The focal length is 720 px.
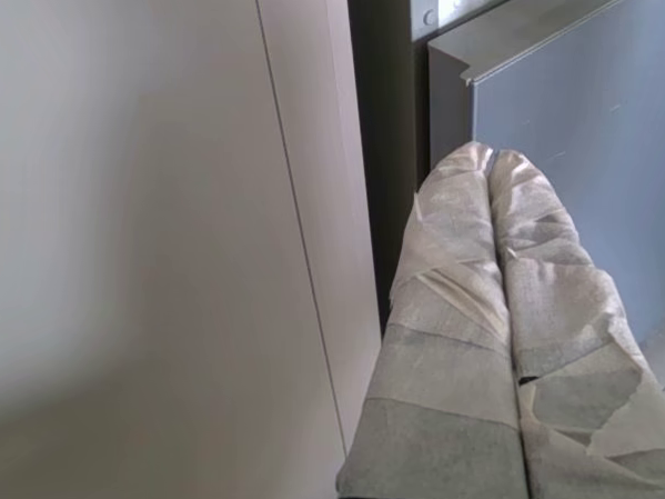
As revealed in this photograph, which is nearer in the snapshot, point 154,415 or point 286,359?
point 154,415

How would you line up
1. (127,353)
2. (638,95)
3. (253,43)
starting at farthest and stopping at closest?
(638,95), (127,353), (253,43)

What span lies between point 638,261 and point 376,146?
1.653ft

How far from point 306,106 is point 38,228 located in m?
0.185

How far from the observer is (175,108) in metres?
0.429

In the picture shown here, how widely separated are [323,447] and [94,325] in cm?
38.6

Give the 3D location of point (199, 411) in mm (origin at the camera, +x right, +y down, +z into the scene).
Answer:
(-106, 131, 615)

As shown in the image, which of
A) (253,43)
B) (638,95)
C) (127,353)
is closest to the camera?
(253,43)

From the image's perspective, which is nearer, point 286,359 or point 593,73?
point 593,73

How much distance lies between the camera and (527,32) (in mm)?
502

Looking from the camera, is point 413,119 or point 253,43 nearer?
point 253,43

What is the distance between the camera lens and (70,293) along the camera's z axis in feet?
1.505

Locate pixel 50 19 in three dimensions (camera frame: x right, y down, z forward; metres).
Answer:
(-0.132, -0.109, 0.354)

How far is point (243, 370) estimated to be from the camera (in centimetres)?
62.3

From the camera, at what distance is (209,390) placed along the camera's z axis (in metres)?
0.608

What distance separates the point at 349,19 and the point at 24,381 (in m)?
0.308

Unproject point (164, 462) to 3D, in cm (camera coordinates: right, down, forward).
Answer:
(-13.5, 17.4, 62.5)

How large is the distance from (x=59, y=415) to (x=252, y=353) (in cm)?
15.8

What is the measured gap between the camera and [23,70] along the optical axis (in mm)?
362

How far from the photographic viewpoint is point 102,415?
53.9 centimetres

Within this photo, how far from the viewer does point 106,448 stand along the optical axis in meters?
0.564

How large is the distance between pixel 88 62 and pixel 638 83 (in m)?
0.478

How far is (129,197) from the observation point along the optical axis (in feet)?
1.461
